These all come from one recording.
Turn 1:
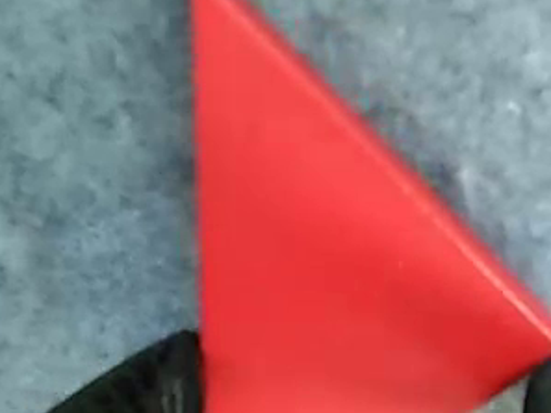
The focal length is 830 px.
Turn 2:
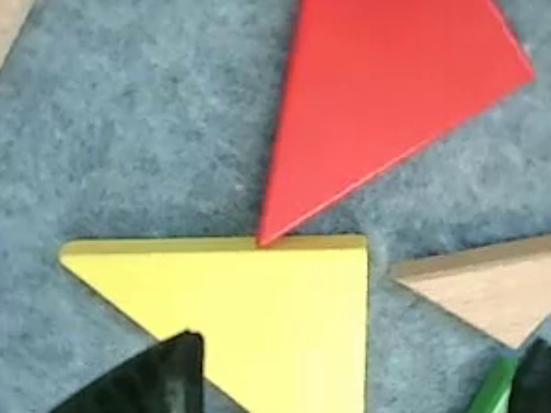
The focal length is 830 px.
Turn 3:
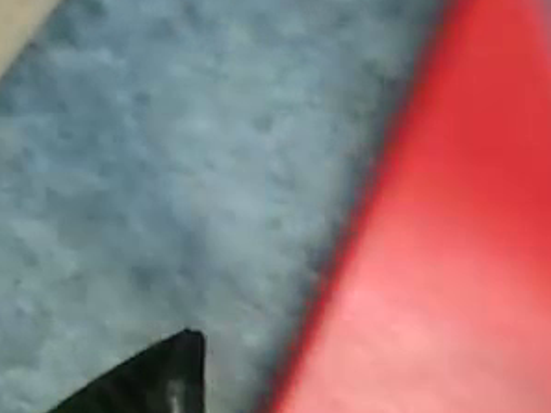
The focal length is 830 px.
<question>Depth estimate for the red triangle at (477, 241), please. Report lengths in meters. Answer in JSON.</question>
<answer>{"estimate_m": 0.105}</answer>
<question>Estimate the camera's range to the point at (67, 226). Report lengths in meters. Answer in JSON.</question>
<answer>{"estimate_m": 0.117}</answer>
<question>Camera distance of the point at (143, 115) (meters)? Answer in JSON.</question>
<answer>{"estimate_m": 0.109}</answer>
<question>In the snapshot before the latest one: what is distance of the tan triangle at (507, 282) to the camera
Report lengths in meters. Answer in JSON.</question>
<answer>{"estimate_m": 0.186}</answer>
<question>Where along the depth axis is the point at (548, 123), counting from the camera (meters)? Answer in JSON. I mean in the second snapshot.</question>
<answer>{"estimate_m": 0.182}</answer>
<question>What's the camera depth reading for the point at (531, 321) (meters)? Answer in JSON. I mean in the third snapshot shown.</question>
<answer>{"estimate_m": 0.110}</answer>
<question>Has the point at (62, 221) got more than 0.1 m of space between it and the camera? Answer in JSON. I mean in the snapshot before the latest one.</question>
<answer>{"estimate": true}</answer>
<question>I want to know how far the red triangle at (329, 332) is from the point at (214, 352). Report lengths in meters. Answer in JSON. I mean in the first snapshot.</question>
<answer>{"estimate_m": 0.016}</answer>
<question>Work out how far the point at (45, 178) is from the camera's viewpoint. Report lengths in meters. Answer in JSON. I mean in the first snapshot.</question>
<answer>{"estimate_m": 0.113}</answer>
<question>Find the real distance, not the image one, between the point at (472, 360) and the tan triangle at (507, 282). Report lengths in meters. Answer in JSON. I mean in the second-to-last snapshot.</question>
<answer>{"estimate_m": 0.029}</answer>
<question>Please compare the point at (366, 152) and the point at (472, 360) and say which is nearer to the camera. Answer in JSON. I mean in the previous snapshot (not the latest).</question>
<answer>{"estimate": "point at (366, 152)"}</answer>
